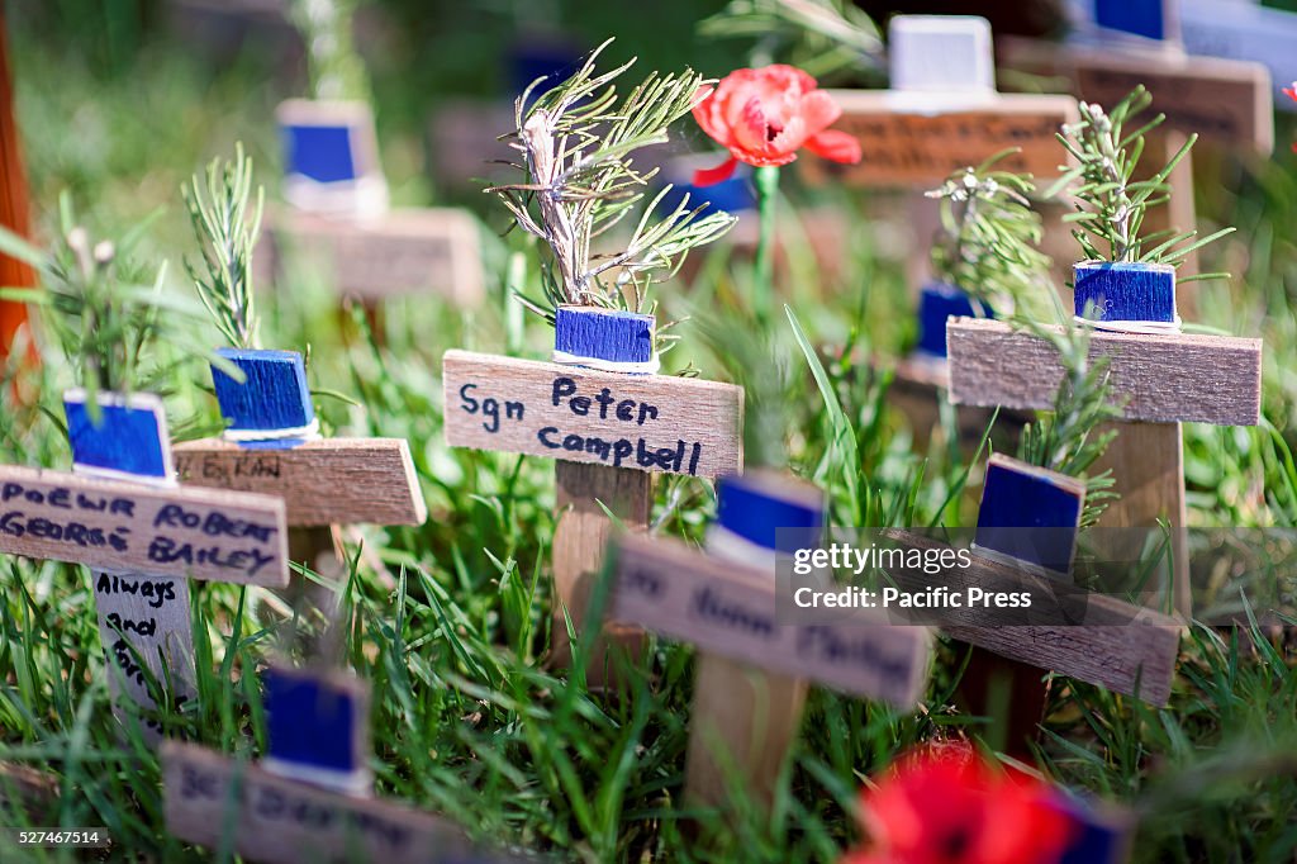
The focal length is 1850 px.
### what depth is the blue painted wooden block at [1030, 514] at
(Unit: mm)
565 mm

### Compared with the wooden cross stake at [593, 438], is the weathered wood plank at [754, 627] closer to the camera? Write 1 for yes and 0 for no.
1

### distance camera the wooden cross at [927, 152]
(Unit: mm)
760 mm

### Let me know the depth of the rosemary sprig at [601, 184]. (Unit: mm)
608 mm

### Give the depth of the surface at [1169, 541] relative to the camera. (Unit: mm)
618 mm

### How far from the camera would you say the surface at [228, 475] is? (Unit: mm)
613 mm

